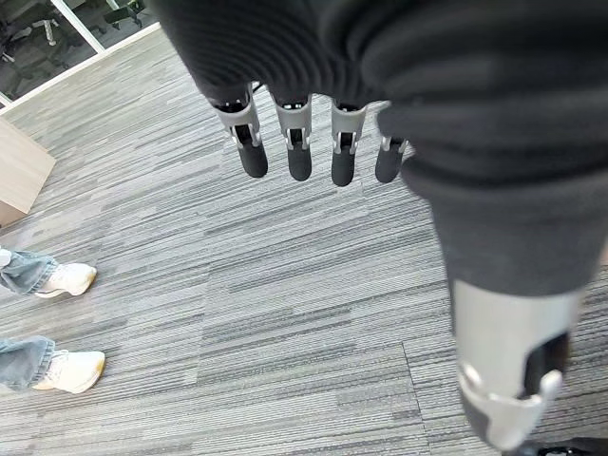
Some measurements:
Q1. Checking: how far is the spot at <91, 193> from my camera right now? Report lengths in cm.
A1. 105.7 cm

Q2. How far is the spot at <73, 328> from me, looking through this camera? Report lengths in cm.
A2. 78.9 cm

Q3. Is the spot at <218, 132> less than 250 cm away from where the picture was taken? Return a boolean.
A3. True

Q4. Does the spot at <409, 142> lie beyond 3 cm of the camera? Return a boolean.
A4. True

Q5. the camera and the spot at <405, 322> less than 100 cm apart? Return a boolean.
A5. True

